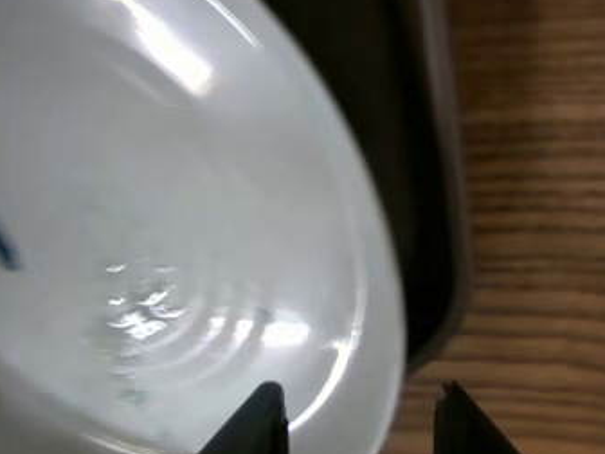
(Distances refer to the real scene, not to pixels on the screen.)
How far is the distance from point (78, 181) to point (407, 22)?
0.293 ft

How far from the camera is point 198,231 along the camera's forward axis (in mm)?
143

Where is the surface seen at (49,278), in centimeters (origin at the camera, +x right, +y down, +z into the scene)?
(-6.9, 1.4, 16.9)

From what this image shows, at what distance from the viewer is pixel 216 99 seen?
0.12 metres

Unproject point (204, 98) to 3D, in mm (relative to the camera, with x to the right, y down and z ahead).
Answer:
(-20, -27, 124)

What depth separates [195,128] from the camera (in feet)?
0.42

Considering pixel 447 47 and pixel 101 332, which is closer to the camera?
pixel 447 47

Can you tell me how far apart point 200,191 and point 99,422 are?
0.318ft

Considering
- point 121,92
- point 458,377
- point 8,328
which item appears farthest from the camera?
point 8,328

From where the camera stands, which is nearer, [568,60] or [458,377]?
[568,60]

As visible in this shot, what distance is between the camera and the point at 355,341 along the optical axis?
0.482 feet

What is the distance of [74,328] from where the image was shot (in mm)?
175

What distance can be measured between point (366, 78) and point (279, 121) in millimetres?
21

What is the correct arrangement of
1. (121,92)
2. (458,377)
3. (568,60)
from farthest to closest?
(458,377) → (121,92) → (568,60)

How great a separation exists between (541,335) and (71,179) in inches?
4.79

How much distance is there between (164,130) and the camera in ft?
0.43

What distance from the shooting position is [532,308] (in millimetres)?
137

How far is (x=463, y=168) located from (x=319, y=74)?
1.44 inches

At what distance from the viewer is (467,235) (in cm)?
13.0

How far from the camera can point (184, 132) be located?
130 millimetres

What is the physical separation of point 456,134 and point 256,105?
4.2 centimetres

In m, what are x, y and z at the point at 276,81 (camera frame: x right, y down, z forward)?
(-0.005, -0.029, 0.118)

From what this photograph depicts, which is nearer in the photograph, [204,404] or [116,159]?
[116,159]
